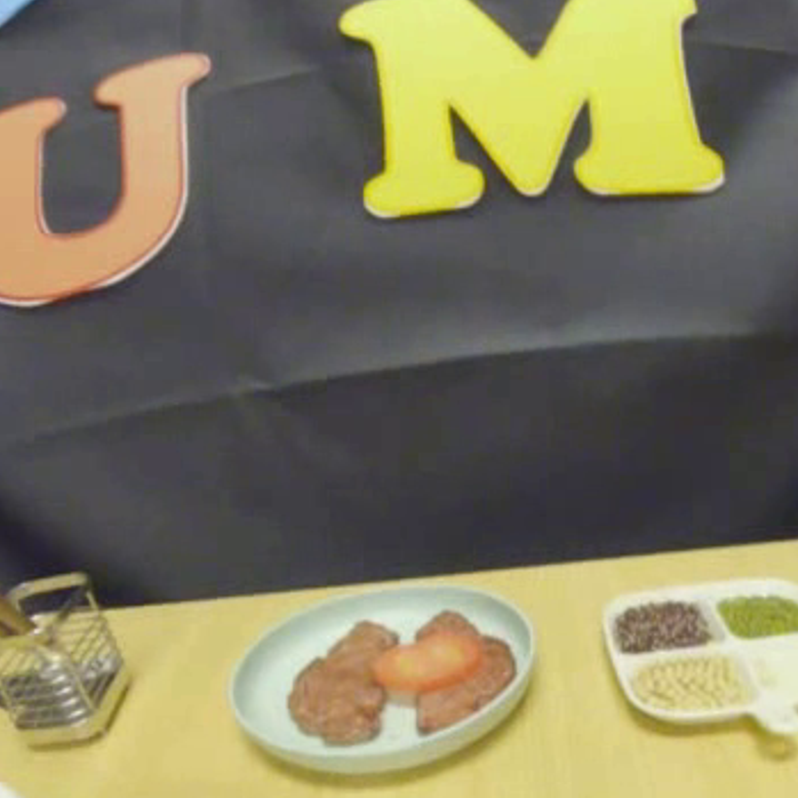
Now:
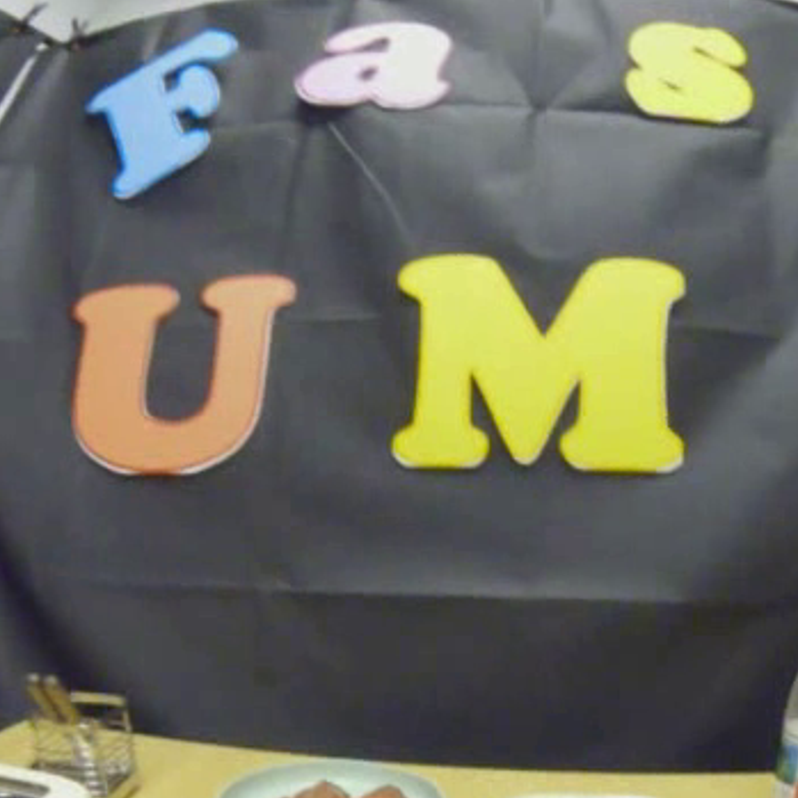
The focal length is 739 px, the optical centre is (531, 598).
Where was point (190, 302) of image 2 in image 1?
[82, 105]
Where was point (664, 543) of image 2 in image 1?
[717, 270]
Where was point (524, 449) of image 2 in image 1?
[530, 179]
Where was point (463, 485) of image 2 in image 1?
[460, 231]
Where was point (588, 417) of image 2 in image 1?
[604, 137]
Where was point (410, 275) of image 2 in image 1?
[354, 19]
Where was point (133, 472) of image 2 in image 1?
[47, 300]
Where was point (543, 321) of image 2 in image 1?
[530, 44]
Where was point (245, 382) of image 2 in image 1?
[165, 168]
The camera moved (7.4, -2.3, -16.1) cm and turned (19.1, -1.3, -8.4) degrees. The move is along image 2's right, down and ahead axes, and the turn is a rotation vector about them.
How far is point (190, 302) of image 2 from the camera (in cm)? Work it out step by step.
Same point in image 1: (82, 105)
Lens distortion: too large to triangulate
Depth ≈ 83.4 cm
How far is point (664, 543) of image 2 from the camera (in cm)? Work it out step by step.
Same point in image 1: (717, 270)
Lens distortion: too large to triangulate
Depth ≈ 88.7 cm
